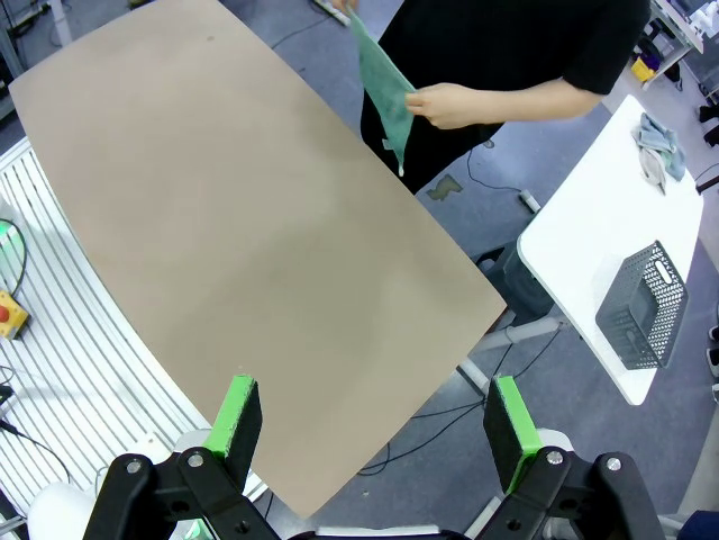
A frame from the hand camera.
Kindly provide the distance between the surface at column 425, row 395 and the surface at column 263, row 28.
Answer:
220.9 centimetres
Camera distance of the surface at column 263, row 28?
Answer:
201.0 centimetres
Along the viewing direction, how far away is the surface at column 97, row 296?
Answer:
74.0 centimetres
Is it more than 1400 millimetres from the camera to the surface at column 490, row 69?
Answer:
No
